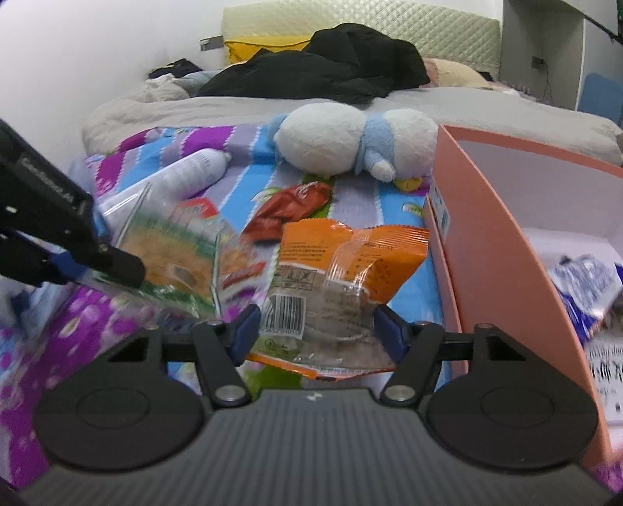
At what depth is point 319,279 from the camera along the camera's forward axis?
13.1 centimetres

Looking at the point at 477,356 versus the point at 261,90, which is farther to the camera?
the point at 261,90

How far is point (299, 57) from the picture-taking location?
633mm

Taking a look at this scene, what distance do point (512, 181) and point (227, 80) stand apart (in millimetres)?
698

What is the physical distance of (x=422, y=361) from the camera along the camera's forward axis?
0.224 feet

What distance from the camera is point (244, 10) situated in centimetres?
135.8

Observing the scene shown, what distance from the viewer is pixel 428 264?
0.263 meters

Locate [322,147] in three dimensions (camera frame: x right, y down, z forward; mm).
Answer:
(8, -116, 351)

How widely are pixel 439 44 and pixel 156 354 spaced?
1.982 m

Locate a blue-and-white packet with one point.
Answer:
(583, 283)

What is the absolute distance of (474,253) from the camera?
17.0 cm

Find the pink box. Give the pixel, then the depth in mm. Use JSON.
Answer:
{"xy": [487, 234], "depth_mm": 151}

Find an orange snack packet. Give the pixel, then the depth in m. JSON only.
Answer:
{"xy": [351, 264], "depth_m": 0.134}

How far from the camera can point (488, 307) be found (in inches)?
5.46

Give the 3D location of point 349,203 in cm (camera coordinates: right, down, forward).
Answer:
(4.1, -4.6, 35.9)

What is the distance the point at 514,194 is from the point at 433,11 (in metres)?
1.737

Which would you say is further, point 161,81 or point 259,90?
point 161,81

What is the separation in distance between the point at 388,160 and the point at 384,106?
0.315 meters

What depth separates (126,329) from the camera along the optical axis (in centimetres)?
20.7

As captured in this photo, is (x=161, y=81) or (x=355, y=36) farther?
(x=161, y=81)
